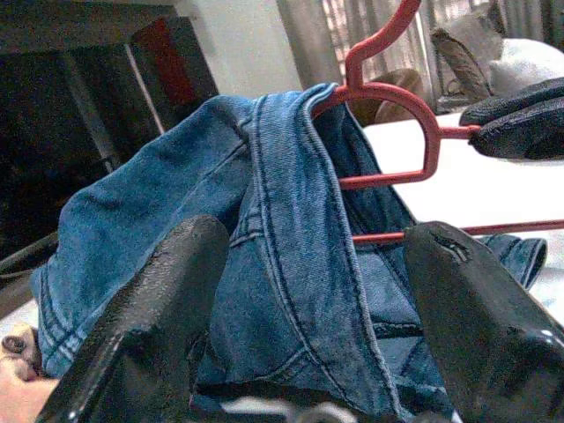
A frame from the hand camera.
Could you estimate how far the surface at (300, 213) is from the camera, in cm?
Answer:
14.9
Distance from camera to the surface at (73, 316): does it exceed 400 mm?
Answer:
Nope
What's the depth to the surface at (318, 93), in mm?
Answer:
173
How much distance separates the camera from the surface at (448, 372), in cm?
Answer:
7.6
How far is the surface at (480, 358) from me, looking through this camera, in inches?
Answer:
2.5
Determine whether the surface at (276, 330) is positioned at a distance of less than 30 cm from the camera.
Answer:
Yep
